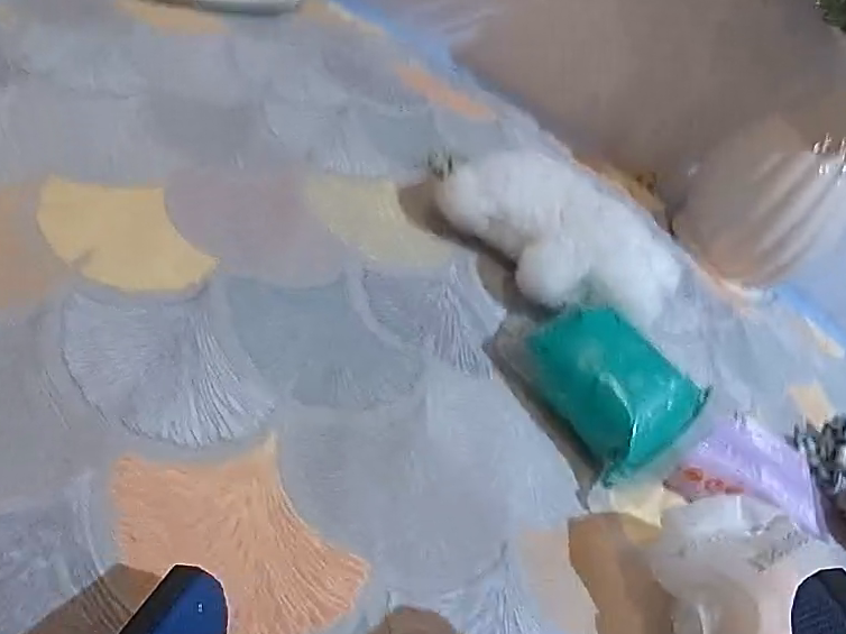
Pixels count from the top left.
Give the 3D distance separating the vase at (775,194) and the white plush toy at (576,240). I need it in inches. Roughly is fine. It's about 7 inches.
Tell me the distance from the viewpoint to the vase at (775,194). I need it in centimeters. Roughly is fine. It's 35 centimeters away.
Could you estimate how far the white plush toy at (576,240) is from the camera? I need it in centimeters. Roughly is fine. 24 centimeters.
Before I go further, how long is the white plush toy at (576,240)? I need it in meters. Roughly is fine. Maybe 0.09 meters.
